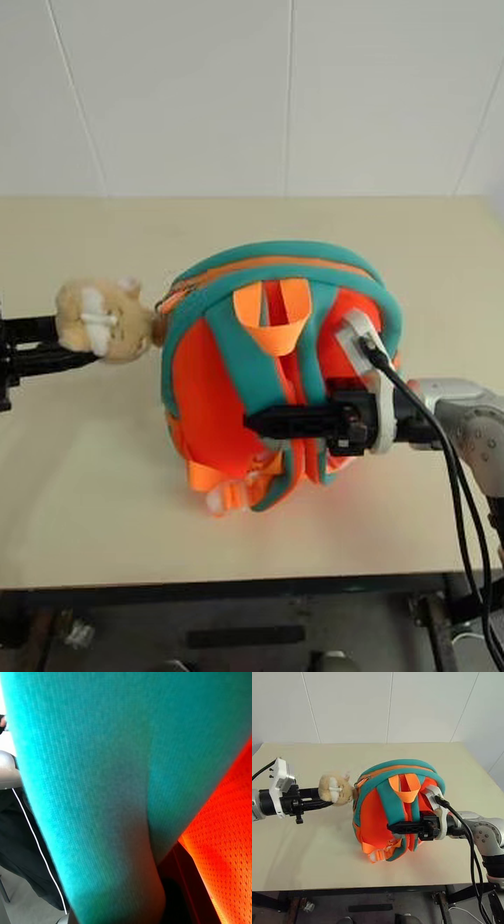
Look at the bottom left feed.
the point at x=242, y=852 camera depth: 11.4 centimetres
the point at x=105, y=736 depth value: 4.8 centimetres
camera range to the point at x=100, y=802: 5.0 centimetres
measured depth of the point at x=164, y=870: 6.4 centimetres
